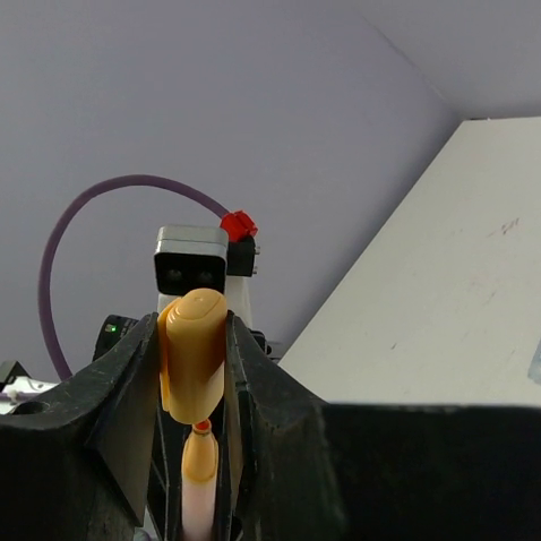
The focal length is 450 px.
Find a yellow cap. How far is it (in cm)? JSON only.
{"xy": [192, 321], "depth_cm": 12.9}
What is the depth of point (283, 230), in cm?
81.7
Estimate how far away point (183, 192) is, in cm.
76.5
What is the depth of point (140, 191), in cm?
75.6
